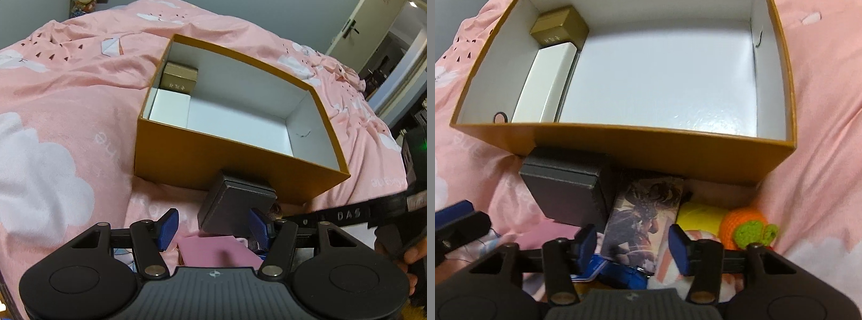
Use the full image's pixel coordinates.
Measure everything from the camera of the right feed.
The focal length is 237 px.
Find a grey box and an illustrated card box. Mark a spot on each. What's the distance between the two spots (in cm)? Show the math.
Grey box: pixel (564, 191), depth ≈ 18.1 cm
Illustrated card box: pixel (644, 219), depth ≈ 20.4 cm
Difference across the image ≈ 6.9 cm
Depth difference = 20.4 - 18.1 = 2.3 cm
Straight-line distance = √(difference across the image² + depth difference²) = √(6.9² + 2.3²) = 7.3 cm
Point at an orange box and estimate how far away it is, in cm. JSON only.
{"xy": [653, 148], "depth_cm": 14.7}
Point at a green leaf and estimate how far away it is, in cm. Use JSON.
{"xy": [747, 226], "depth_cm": 14.9}
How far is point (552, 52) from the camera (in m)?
0.285
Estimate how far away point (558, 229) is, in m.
0.233
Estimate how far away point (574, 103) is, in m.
0.281
